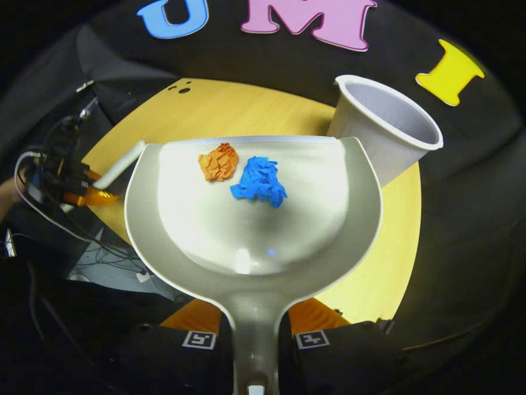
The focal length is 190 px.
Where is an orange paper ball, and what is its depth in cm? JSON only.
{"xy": [219, 161], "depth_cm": 16.1}
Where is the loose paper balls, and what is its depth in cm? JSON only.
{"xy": [259, 180], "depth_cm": 15.7}
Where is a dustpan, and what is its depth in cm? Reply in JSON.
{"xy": [253, 221], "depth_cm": 15.3}
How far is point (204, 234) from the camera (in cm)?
14.9
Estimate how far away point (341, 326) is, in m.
0.064
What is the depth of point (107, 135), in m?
0.326
